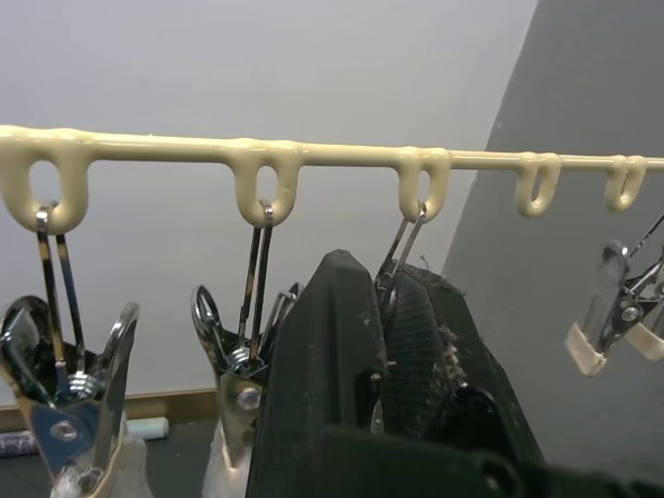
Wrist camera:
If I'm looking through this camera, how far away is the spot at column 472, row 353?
Maybe 6.9 centimeters.
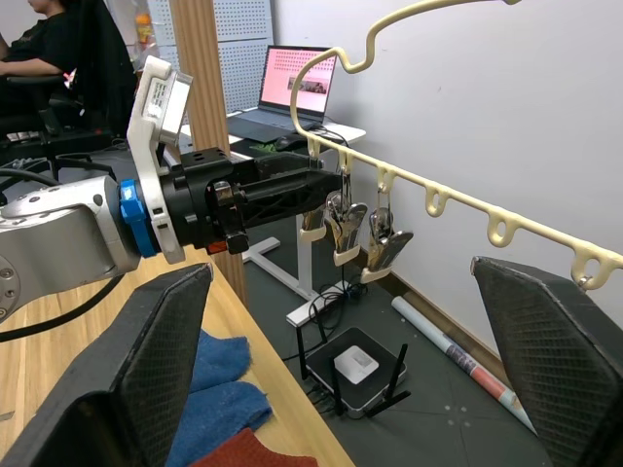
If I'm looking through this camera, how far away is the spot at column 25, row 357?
Maybe 43.2 centimeters.
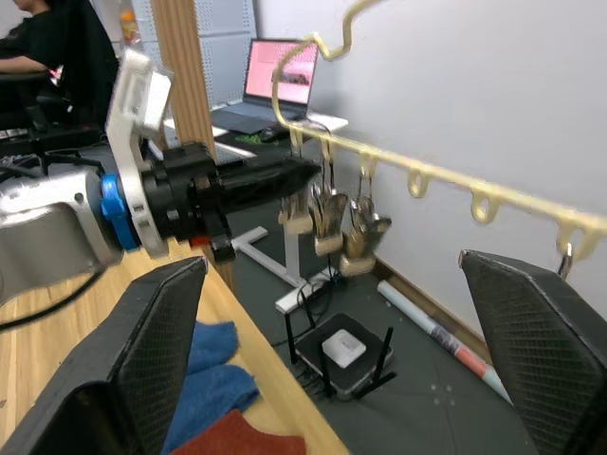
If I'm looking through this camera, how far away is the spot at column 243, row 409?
Maybe 35.1 centimeters.
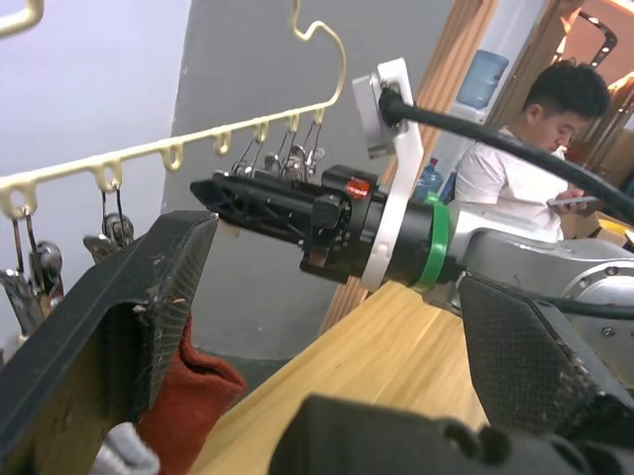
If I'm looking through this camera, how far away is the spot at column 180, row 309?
Maybe 7.3 centimeters.
